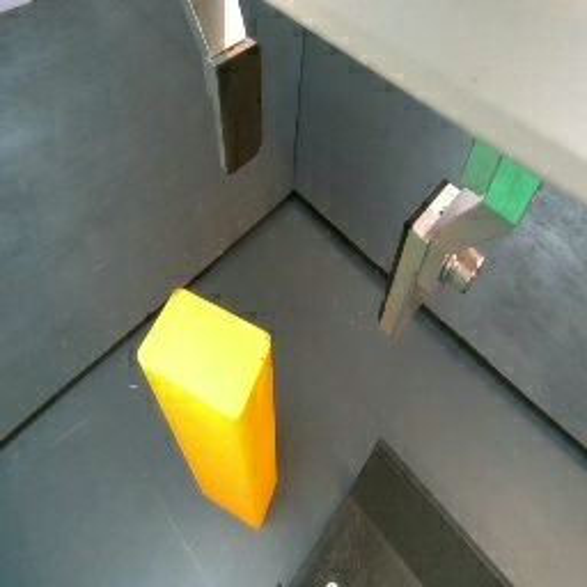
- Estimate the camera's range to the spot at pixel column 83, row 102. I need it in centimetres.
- 29.7 cm.
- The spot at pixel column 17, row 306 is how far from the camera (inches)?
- The spot at pixel column 17, row 306 sits about 11.0 in away.
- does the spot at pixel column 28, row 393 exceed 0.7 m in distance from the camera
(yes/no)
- no
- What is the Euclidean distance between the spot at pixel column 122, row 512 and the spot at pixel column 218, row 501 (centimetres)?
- 7.3 cm
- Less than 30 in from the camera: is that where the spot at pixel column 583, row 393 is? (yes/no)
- yes
